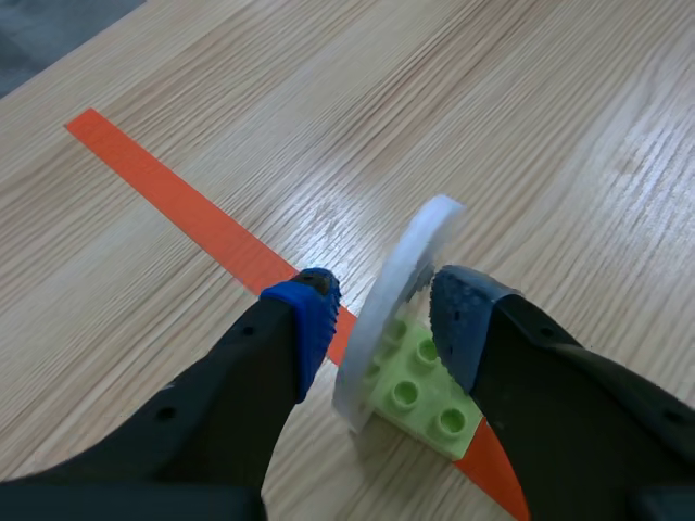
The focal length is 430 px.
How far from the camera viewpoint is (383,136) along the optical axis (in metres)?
0.218

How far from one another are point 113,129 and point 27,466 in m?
0.180

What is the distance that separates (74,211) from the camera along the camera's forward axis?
8.68 inches

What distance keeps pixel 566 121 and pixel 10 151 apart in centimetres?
31.0

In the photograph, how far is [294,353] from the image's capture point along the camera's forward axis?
0.370 feet

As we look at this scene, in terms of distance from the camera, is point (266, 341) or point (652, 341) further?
point (652, 341)

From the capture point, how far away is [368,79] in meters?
0.239

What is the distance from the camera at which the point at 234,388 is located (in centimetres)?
8.0

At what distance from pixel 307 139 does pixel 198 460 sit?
18.5cm

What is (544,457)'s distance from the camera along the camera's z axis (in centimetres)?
9.3

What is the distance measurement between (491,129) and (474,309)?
0.420 ft

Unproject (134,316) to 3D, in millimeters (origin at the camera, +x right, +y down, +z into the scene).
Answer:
(-95, 20, 186)

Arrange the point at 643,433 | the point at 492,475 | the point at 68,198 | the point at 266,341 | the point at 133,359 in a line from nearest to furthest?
the point at 643,433
the point at 266,341
the point at 492,475
the point at 133,359
the point at 68,198

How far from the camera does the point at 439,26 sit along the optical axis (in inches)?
10.00

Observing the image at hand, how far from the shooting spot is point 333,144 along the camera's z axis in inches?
8.64

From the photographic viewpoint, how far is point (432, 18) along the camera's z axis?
10.16 inches

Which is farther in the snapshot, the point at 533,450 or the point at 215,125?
the point at 215,125

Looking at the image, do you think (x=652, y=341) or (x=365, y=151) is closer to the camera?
(x=652, y=341)

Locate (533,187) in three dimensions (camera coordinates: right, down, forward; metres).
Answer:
(0.083, -0.037, 0.192)

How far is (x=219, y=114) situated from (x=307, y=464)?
0.627 ft

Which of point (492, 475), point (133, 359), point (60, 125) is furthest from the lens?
point (60, 125)

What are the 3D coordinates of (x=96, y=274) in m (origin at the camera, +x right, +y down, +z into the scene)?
(-0.120, 0.002, 0.200)

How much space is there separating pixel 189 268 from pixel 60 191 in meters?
0.099
